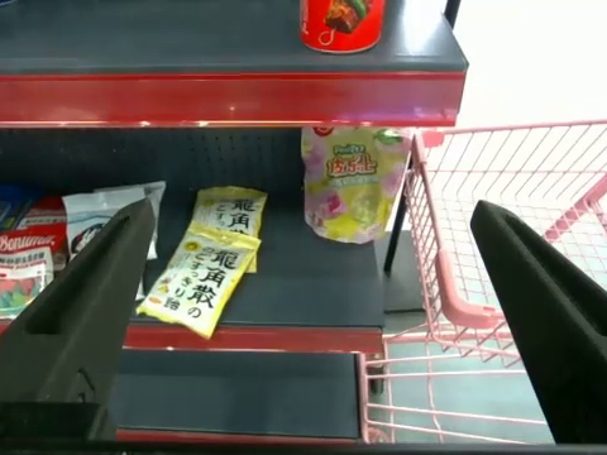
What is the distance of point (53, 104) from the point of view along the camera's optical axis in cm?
31.9

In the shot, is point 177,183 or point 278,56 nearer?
point 278,56

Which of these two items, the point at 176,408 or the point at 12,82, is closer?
the point at 12,82

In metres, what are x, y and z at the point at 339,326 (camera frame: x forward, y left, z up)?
(0.630, -0.052, -0.150)

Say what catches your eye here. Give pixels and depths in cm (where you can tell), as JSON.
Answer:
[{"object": "yellow packet", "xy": [213, 258], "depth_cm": 67.9}, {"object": "green pouch", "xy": [350, 177], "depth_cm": 67.6}, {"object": "pink wire cart", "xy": [560, 228]}]

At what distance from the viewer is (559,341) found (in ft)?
0.287

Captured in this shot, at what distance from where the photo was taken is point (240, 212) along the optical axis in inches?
29.53

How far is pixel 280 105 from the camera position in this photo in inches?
12.59

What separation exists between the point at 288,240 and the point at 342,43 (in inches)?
17.79

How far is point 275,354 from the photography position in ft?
3.297

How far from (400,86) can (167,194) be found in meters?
0.594

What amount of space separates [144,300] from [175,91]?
0.408 meters

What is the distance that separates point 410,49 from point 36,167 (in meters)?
0.744

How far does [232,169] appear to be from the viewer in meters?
0.772

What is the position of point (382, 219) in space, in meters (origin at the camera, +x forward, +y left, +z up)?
(0.712, -0.130, 0.013)

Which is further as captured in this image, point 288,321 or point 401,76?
point 288,321

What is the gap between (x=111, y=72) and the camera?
0.309m

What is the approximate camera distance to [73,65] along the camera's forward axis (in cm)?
31.0
